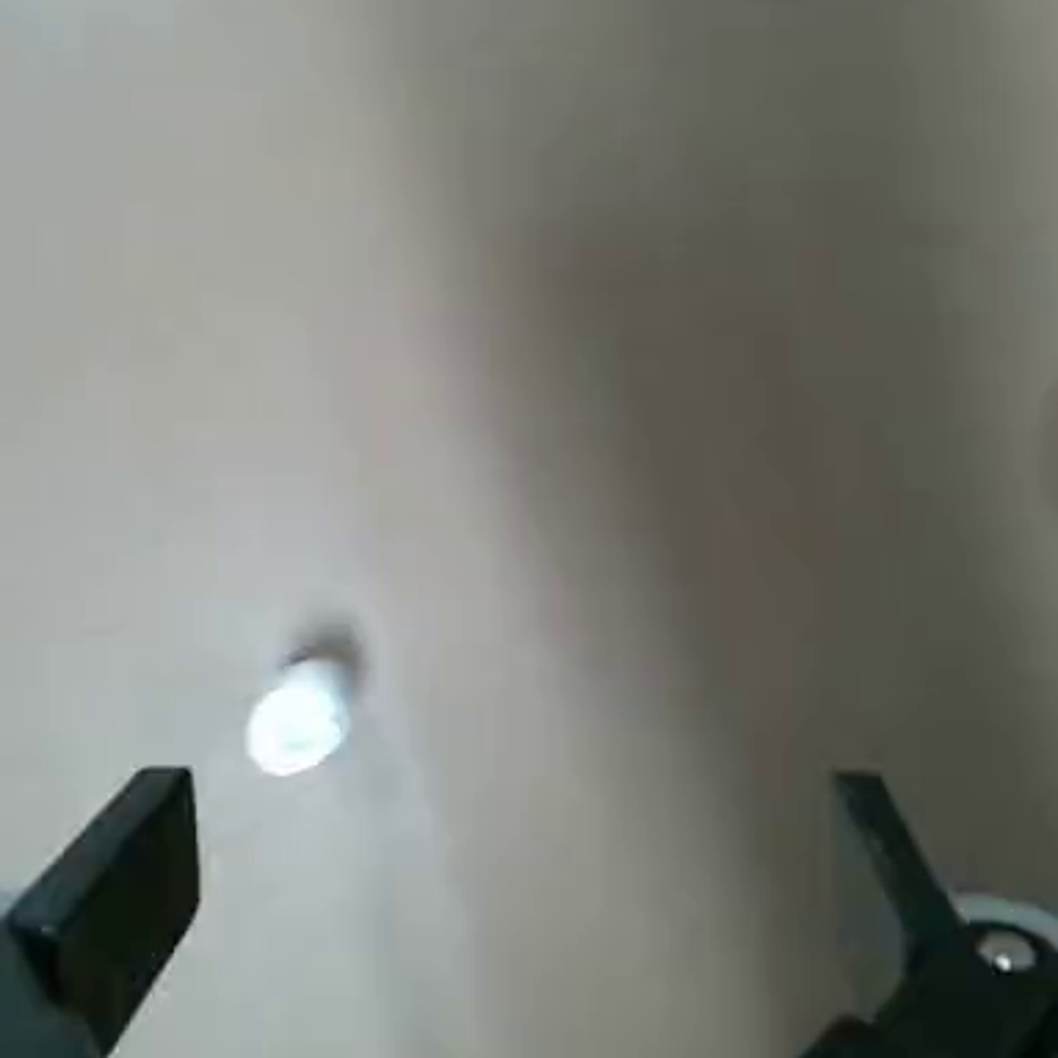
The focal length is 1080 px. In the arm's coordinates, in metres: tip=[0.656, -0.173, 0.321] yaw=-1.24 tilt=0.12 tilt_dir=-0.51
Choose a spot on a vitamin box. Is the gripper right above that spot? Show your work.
Vitamin box: at (294, 722)
Where the gripper would land: (503, 519)
Gap right in the image ≈ -0.084 m
Gap up in the image ≈ -0.076 m
Image right, in the arm's axes = (cos(yaw), sin(yaw)) = (cos(-1.24), sin(-1.24)) = (0.325, -0.946)
Image up, in the arm's axes = (-sin(yaw), cos(yaw)) = (0.946, 0.325)
Move = gap right * image right + gap up * image up = -0.084 * (0.325, -0.946) + (-0.076) * (0.946, 0.325) = (-0.099, 0.055) m
New position = tip + move = (0.656, -0.173) + (-0.099, 0.055) = (0.557, -0.118) m
Distance to move = sqrt((-0.099)^2 + 0.055^2) = 0.113 m
Lined up (within 0.02 m)? 0.113 >= 0.02, so no
